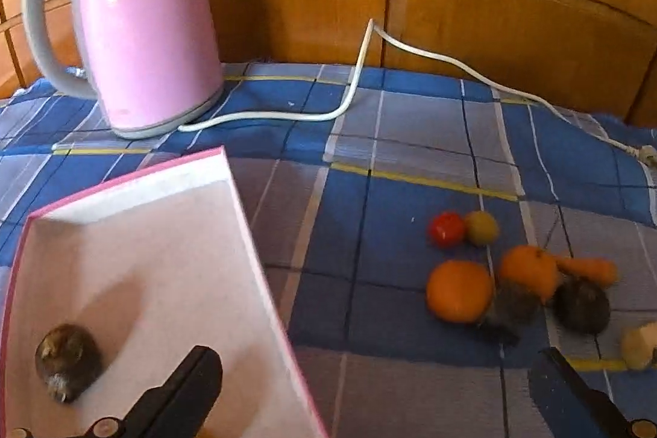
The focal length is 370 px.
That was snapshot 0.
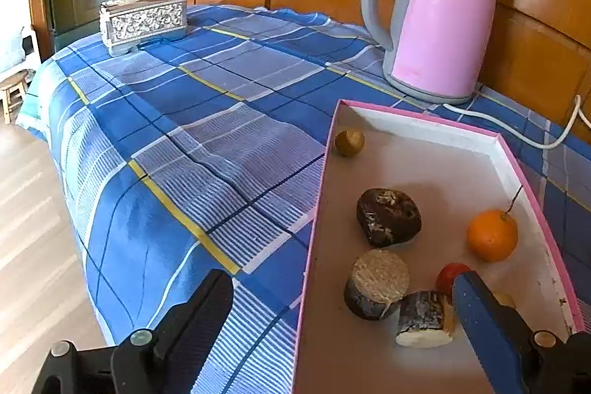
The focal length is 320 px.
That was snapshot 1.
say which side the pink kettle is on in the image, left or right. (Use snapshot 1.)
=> right
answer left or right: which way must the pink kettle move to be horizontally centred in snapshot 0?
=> right
